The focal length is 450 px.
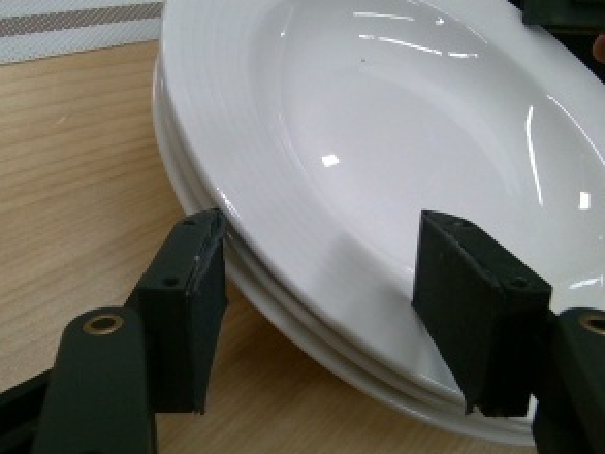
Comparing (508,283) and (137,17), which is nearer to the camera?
(508,283)

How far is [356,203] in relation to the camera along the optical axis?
0.163 m

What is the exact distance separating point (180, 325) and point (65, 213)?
9.3 centimetres

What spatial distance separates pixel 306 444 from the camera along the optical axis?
0.131 meters

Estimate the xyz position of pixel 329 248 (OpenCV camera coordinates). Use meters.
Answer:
(0.006, 0.005, 0.103)

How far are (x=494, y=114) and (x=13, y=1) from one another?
215mm

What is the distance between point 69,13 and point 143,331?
7.28 inches

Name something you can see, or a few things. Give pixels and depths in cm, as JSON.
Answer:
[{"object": "plates", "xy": [424, 128], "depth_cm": 19.3}]

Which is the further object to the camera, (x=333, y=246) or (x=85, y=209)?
(x=85, y=209)

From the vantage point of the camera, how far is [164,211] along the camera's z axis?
155 millimetres

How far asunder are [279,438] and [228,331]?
3.4 centimetres

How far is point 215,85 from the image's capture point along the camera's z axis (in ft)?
0.404

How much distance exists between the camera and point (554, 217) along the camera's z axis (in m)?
0.192

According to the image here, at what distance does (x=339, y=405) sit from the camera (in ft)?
0.463

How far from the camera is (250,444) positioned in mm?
125

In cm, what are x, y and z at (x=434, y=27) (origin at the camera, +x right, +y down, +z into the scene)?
(5.9, -9.0, 20.3)

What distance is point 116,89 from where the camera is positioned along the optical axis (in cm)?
17.8

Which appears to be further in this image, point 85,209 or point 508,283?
point 85,209
